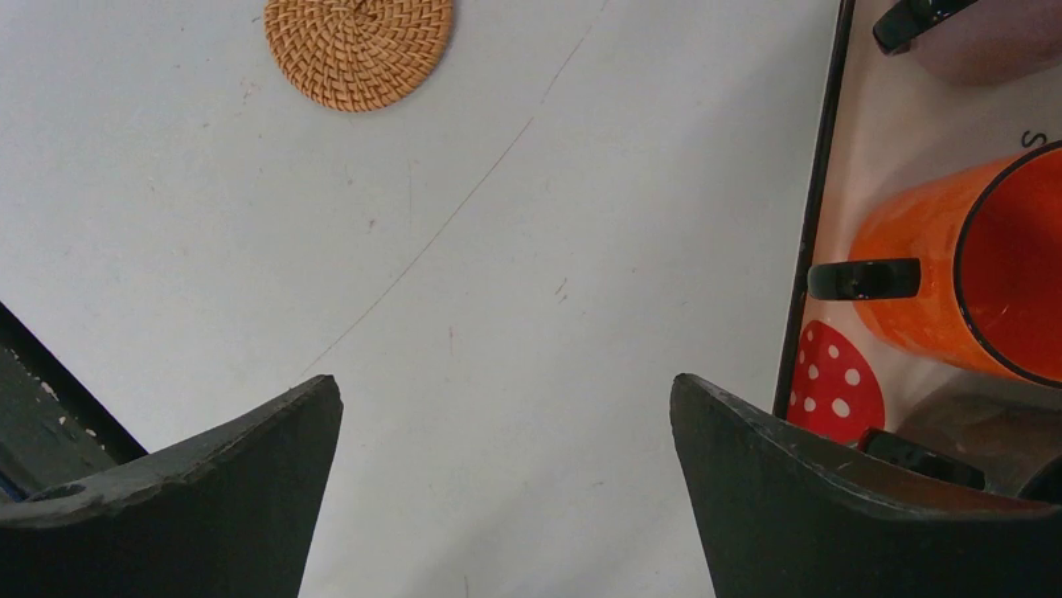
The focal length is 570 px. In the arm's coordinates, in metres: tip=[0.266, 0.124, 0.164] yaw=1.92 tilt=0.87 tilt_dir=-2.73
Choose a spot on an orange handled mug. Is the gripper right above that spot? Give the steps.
Orange handled mug: pixel (951, 274)
Where the gripper would land: (529, 348)
Gap right in the image: about 0.150 m
Gap up in the image: about 0.032 m
Image right, in the arm's axes = (cos(yaw), sin(yaw)) = (cos(1.92), sin(1.92)) = (-0.342, 0.940)
Image up, in the arm's axes = (-sin(yaw), cos(yaw)) = (-0.940, -0.342)
Move = gap right * image right + gap up * image up = 0.150 * (-0.342, 0.940) + 0.032 * (-0.940, -0.342) = (-0.081, 0.130) m
Target = tip + move = (0.266, 0.124) + (-0.081, 0.130) = (0.185, 0.254) m
Length of the move = sqrt((-0.081)^2 + 0.130^2) = 0.153 m
Lined up (within 0.02 m)? 0.153 >= 0.02, so no
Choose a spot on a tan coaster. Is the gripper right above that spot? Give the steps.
Tan coaster: pixel (355, 46)
Where the gripper would land: (529, 348)
Gap right in the image: about -0.090 m
Gap up in the image: about 0.157 m
Image right, in the arm's axes = (cos(yaw), sin(yaw)) = (cos(1.92), sin(1.92)) = (-0.342, 0.940)
Image up, in the arm's axes = (-sin(yaw), cos(yaw)) = (-0.940, -0.342)
Move = gap right * image right + gap up * image up = -0.090 * (-0.342, 0.940) + 0.157 * (-0.940, -0.342) = (-0.117, -0.138) m
Target = tip + move = (0.266, 0.124) + (-0.117, -0.138) = (0.149, -0.014) m
Length of the move = sqrt((-0.117)^2 + (-0.138)^2) = 0.181 m
Lined up (within 0.02 m)? 0.181 >= 0.02, so no
